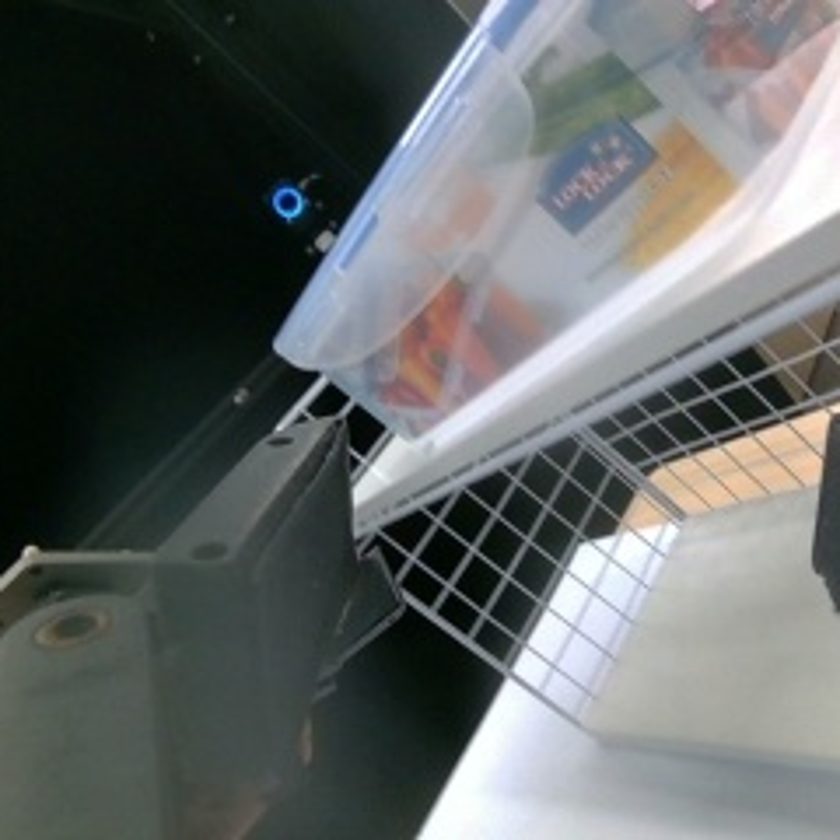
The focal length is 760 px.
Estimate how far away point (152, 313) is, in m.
1.349
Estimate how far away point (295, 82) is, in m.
1.438
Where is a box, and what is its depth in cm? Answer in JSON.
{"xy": [589, 148], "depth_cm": 16.4}
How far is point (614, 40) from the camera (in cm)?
15.1
